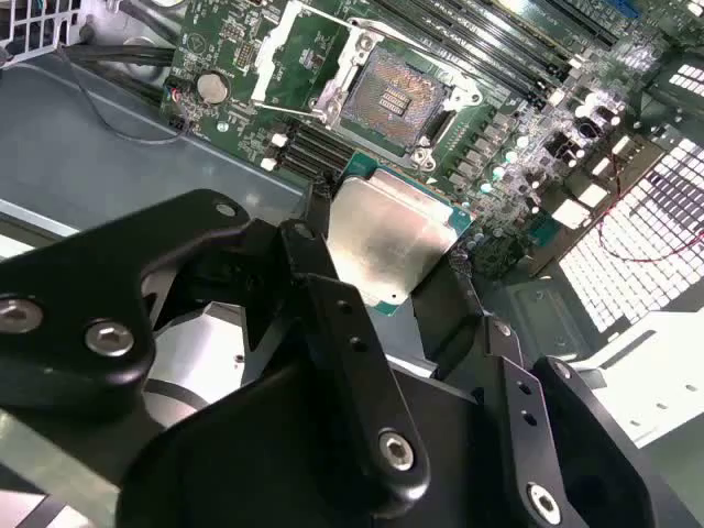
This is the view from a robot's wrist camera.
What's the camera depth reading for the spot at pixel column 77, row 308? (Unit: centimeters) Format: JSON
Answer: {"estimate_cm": 6.4}
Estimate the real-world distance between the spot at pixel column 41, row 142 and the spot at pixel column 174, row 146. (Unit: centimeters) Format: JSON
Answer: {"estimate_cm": 8.1}
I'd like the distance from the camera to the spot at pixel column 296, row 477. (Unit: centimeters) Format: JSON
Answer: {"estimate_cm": 6.3}
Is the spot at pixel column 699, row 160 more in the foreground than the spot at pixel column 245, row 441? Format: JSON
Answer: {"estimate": false}
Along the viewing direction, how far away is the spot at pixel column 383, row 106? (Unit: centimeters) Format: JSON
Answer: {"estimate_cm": 29.8}
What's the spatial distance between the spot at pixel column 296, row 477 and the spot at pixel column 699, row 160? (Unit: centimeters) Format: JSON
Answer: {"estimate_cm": 30.2}
